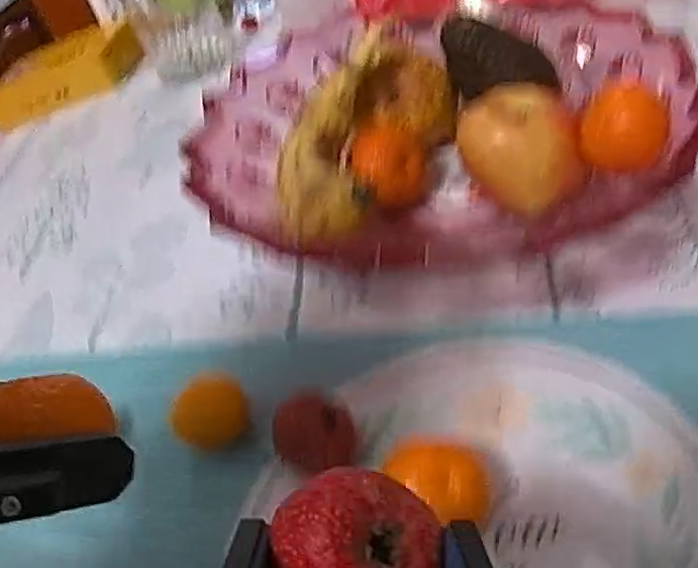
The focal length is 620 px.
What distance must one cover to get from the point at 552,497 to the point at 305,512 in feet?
0.475

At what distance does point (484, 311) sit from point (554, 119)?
0.319 ft

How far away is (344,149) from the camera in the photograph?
0.313m

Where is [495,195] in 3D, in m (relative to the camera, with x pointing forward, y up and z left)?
(0.288, 0.043, -0.069)

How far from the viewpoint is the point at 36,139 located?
1.891 feet

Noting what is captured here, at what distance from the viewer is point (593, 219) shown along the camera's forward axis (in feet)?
0.682

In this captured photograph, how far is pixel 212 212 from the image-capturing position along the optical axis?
27.0 cm

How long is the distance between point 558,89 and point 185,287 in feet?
0.779

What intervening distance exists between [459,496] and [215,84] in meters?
0.444

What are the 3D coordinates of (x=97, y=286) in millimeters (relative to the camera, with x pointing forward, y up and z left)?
(373, 2, 161)

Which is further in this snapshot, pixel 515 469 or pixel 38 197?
pixel 38 197

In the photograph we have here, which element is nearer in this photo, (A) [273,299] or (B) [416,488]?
(B) [416,488]

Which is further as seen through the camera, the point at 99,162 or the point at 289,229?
the point at 99,162

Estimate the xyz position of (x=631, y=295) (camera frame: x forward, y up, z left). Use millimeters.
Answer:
(266, -2, -131)

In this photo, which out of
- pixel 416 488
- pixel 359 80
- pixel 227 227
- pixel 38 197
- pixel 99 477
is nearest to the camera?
pixel 99 477

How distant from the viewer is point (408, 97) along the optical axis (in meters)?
0.332

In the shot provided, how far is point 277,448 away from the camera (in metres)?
0.237

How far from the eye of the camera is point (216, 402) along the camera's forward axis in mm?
252

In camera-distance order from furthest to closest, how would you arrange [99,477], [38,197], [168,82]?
[168,82], [38,197], [99,477]

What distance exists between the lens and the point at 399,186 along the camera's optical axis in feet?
1.030

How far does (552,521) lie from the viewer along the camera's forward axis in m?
0.208

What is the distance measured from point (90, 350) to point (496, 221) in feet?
0.778

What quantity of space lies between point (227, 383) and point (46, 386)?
0.115 metres
